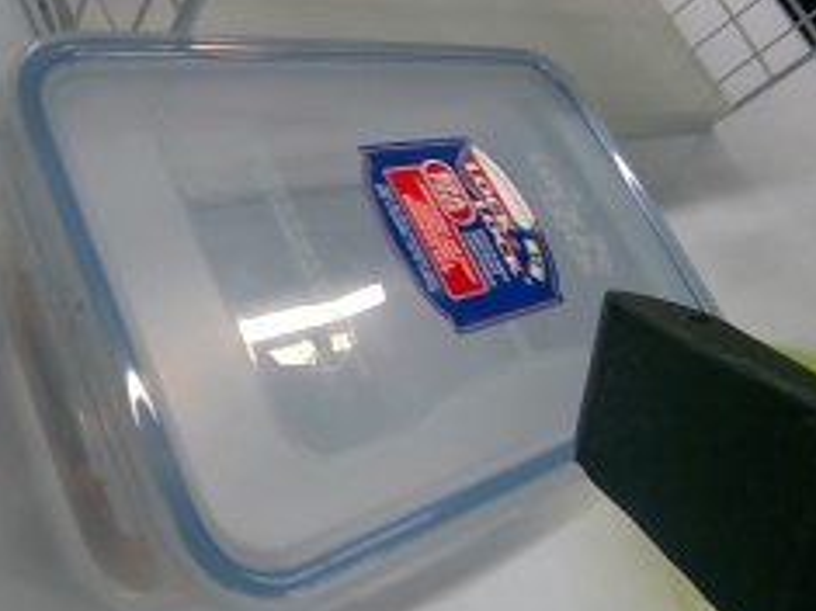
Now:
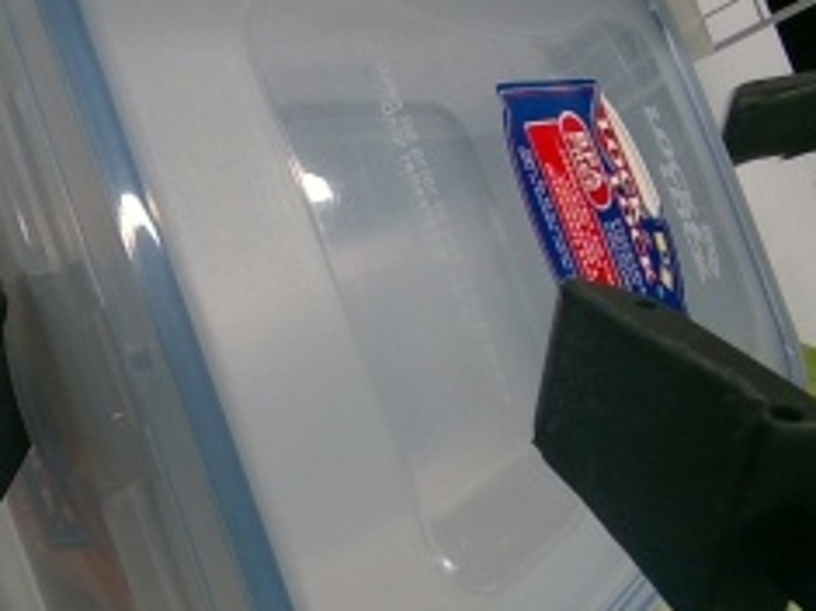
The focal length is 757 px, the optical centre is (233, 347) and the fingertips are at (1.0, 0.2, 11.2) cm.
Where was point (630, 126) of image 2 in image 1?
[506, 168]
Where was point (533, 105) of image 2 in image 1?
[395, 158]
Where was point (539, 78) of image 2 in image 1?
[406, 139]
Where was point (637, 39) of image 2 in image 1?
[534, 107]
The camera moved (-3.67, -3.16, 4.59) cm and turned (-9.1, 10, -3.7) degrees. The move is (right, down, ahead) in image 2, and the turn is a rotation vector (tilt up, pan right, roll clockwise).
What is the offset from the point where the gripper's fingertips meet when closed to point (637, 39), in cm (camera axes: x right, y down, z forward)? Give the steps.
Same point in image 1: (534, 107)
Lens distortion: small
Corrected for the turn = (534, 107) rotated by (9.1, -10, 3.7) degrees = (421, 1)
Parallax in x = 421 - 637 = -216 px
Pixels from centre = 421 - 233 = 188 px
Depth = (focal length × move right - pixels from centre × move ahead) / parallax = (757 × (-3.67) - 188 × 4.59) / (-216) = (-2778.19 - 862.92) / (-216) = -3641.11 / (-216) = 16.9 cm
Right of the camera = (x - centre x) × depth / focal length = (637 - 233) × 16.9 / 757 = 9.0 cm
Down from the camera = (y - centre y) × depth / focal length = (39 - 347) × 16.9 / 757 = -6.9 cm
From the fingertips = (right, down, depth) - fingertips = (9.0, -6.9, 16.9) - (1.0, 0.2, 11.2) = (8.0, -7.1, 5.7) cm
Would the fingertips close on that exact spot? no
